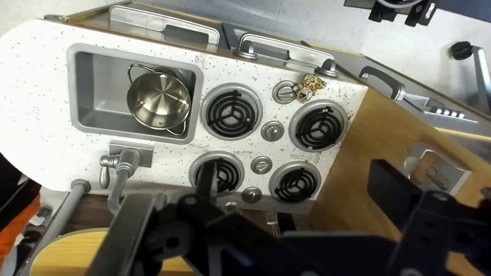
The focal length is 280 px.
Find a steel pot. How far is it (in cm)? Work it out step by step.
Position in the image: (158, 101)
Opposite edges: (127, 96), (190, 105)
Span in pixels = √((190 − 127)² + (105 − 96)²) = 64 px
Actual span ≈ 12.7 cm
Distance from the camera = focal length × actual span / span in pixels = 280 × 12.7 / 64 = 55.6 cm
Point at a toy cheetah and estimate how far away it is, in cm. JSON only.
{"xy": [312, 82], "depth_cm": 57.8}
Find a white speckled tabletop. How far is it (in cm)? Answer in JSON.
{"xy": [35, 87], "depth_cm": 53.7}
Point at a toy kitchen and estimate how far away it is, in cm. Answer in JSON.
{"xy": [371, 134], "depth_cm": 58.4}
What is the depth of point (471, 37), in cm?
112.0
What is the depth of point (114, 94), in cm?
61.4
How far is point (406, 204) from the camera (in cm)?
11.9
